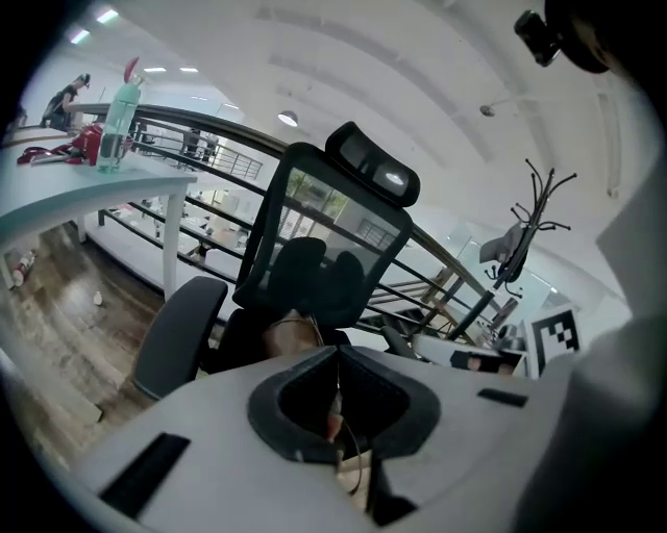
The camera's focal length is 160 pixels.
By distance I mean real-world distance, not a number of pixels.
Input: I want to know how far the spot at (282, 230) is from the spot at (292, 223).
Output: 3.4 cm.
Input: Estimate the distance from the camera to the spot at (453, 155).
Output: 257.4 cm.
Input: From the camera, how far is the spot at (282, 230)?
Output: 42.8 cm.
